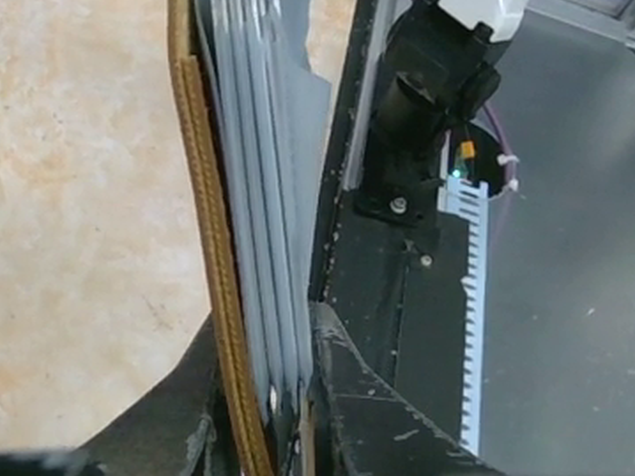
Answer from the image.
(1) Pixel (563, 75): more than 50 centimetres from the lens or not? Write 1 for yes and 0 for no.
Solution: 1
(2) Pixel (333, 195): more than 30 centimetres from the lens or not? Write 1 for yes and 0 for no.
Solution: 1
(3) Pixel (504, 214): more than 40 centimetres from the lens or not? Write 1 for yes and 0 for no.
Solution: 1
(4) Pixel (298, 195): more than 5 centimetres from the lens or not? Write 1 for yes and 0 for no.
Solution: 1
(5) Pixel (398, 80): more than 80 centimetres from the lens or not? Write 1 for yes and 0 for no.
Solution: 0
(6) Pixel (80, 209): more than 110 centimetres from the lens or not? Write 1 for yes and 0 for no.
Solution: 0
